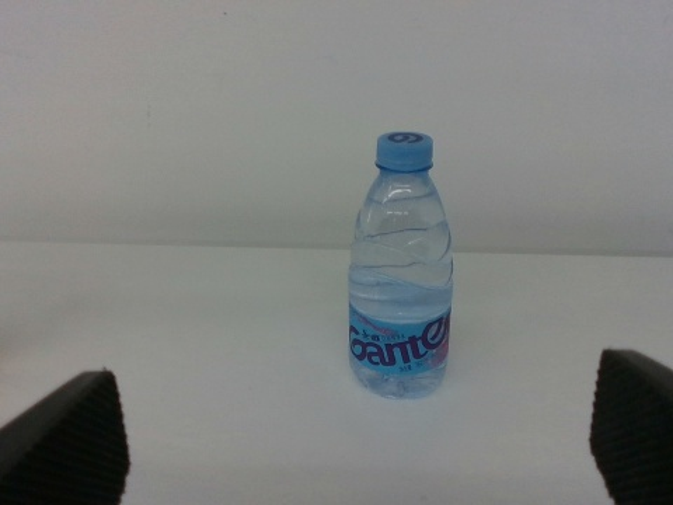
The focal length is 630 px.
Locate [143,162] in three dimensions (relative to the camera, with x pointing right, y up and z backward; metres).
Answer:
(-0.195, 0.091, -0.639)

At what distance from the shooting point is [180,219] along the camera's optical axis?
66.3 cm

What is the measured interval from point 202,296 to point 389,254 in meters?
0.227

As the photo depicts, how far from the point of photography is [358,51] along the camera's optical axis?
57.7cm

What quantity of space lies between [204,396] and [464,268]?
10.38 inches

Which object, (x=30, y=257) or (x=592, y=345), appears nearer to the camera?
(x=592, y=345)

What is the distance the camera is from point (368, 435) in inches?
14.64

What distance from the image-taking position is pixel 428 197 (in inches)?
13.63

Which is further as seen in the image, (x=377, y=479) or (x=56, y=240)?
(x=56, y=240)

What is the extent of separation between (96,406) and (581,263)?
536 millimetres

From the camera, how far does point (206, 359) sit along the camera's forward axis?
17.44 inches

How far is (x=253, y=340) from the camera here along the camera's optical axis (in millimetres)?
465

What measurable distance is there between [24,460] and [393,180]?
27.0 cm

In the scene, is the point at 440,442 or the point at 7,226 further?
the point at 7,226

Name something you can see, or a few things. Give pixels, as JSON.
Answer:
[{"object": "water bottle", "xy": [400, 267]}]

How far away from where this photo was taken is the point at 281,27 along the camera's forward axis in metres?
0.575

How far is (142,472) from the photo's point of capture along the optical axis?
34.6 cm

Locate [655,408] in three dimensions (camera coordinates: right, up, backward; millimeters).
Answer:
(48, -24, -97)
